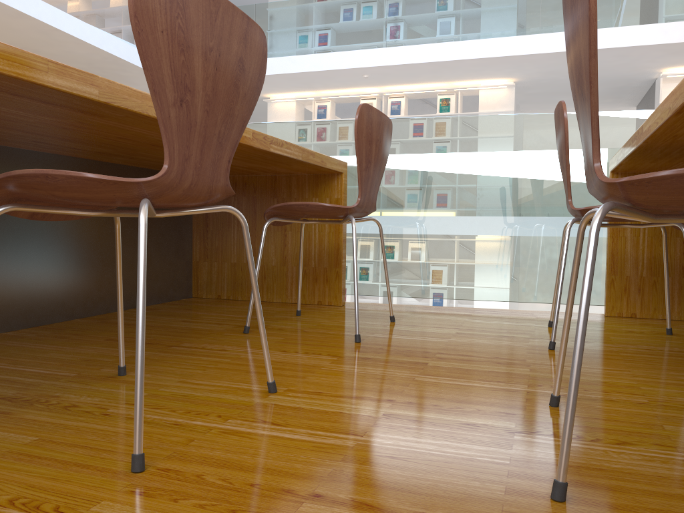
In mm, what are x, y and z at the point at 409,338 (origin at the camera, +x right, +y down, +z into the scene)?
(203, 246, 1778)

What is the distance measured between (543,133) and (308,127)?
3.26ft

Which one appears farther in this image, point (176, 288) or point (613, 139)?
point (176, 288)

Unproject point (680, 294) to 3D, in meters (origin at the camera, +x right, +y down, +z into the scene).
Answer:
(1.26, 0.14, 2.21)

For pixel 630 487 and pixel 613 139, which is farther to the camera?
pixel 613 139

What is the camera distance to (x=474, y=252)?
2468 millimetres

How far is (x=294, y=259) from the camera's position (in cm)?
254

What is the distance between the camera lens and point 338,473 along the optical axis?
79 centimetres

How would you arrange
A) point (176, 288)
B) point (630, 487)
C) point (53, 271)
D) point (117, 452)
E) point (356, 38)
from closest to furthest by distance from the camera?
point (630, 487) → point (117, 452) → point (53, 271) → point (176, 288) → point (356, 38)

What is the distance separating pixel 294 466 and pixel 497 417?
0.40 meters

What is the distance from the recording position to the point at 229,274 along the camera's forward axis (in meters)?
2.65

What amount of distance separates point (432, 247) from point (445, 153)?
0.40 meters

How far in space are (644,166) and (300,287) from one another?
1288mm

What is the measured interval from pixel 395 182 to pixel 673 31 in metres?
5.36

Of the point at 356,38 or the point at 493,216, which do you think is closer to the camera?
the point at 493,216

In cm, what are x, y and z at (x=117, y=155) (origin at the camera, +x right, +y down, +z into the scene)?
(-75, -33, 197)

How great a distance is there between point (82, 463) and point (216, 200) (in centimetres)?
48

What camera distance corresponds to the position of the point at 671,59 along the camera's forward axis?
6.84 metres

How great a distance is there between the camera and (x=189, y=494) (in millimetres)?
719

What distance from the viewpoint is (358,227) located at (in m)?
2.59

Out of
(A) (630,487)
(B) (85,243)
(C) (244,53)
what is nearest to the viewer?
(A) (630,487)

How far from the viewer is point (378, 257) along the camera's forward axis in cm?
257

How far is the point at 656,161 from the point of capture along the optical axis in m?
1.91
